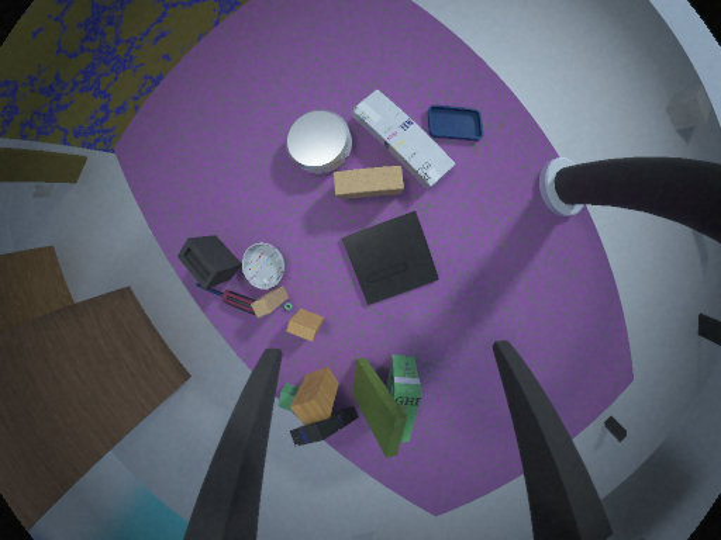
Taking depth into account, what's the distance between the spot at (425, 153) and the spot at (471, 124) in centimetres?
~9.8 cm
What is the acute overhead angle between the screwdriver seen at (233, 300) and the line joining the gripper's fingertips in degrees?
~18 degrees
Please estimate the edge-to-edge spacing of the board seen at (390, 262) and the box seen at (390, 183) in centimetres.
~2.8 cm
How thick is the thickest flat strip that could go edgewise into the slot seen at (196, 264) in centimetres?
~1.7 cm
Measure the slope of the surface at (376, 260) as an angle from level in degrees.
~1 degree
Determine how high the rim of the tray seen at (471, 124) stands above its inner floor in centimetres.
~0.8 cm
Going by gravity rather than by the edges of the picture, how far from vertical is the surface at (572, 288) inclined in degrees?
~90 degrees
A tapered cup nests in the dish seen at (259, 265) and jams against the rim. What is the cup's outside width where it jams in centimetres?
~6.3 cm
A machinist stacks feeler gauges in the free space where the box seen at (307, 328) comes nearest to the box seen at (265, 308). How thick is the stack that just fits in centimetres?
~2.3 cm
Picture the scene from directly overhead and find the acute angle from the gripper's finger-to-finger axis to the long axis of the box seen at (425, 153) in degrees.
~48 degrees
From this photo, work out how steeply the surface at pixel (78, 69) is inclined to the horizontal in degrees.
~90 degrees
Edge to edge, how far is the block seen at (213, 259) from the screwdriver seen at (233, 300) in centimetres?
~1.4 cm
